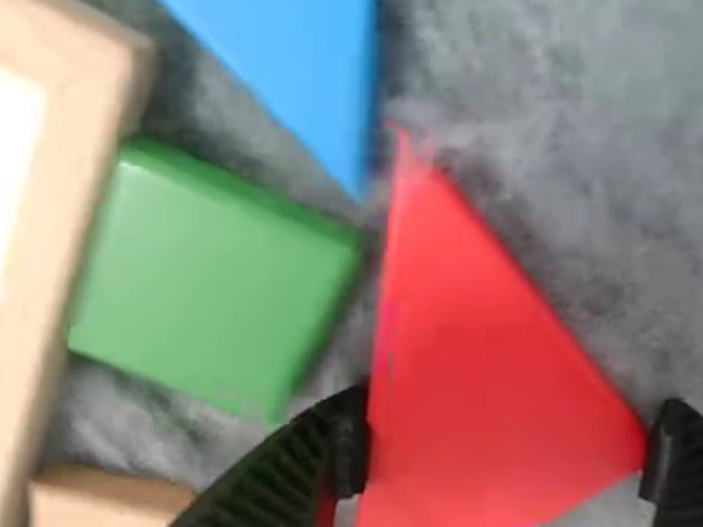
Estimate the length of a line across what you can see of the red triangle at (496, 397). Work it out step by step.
True span ≈ 4.3 cm
Endpoints: (371, 384), (631, 412)
Apparent span = √((631 − 371)² + (412 − 384)²) = 262 px
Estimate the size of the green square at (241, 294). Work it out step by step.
True span ≈ 3.6 cm
Endpoints: (92, 237), (330, 329)
Apparent span = √((330 − 92)² + (329 − 237)²) = 255 px
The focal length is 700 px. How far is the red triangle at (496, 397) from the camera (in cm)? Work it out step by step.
Depth = focal length × true span ÷ apparent span = 700 × 4.3 ÷ 262 = 11.5 cm
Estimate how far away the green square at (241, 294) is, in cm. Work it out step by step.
Depth = focal length × true span ÷ apparent span = 700 × 3.6 ÷ 255 = 9.9 cm
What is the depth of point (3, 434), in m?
0.111
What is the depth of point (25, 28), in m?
0.084
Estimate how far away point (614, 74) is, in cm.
9.4
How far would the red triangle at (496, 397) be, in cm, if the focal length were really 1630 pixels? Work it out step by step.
Depth = focal length × true span ÷ apparent span = 1630 × 4.3 ÷ 262 = 26.8 cm
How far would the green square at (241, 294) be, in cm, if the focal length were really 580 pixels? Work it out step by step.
Depth = focal length × true span ÷ apparent span = 580 × 3.6 ÷ 255 = 8.2 cm
